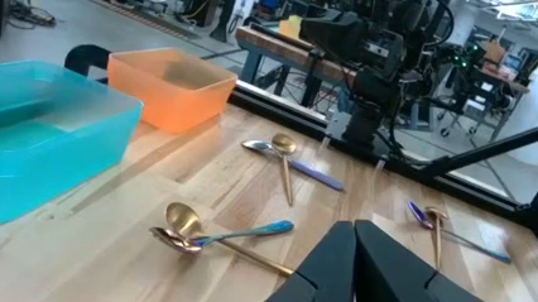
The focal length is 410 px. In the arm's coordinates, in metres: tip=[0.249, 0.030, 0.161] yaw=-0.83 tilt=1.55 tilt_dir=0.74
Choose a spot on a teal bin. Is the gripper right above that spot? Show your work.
Teal bin: at (23, 128)
Spot straight below the gripper: below the picture
Error right in the picture ≈ -0.282 m
Error up in the picture ≈ 0.311 m
Picture right, in the arm's axes = (cos(yaw), sin(yaw)) = (cos(-0.83), sin(-0.83)) = (0.675, -0.738)
Picture up, in the arm's axes = (-sin(yaw), cos(yaw)) = (0.738, 0.675)
Move = error right × picture right + error up × picture up = -0.282 × (0.675, -0.738) + 0.311 × (0.738, 0.675) = (0.039, 0.418) m
Goal = tip + move = (0.249, 0.030) + (0.039, 0.418) = (0.288, 0.448) m
Distance to move = √(0.039² + 0.418²) = 0.420 m
Lined up (within 0.02 m)? 0.420 ≥ 0.02, so no
